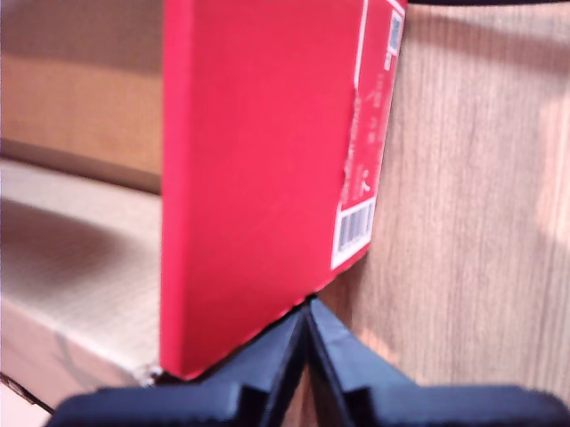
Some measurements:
> How far from the spot at x=329, y=60 is the spot at x=466, y=116 (mm)?
75
> please estimate depth for the spot at x=93, y=175
Answer in mm.
256
> How far does the camera sit from the spot at x=69, y=44 (mm)?
248
> For this image, determine the depth of the spot at x=466, y=116. Answer in mm.
151
> Looking at this photo, is the spot at x=211, y=302 or the spot at x=394, y=305 farther from where the picture was taken?
spot at x=394, y=305
> Which object, the spot at x=473, y=229 or the spot at x=329, y=60, has more distance to the camera?
spot at x=473, y=229
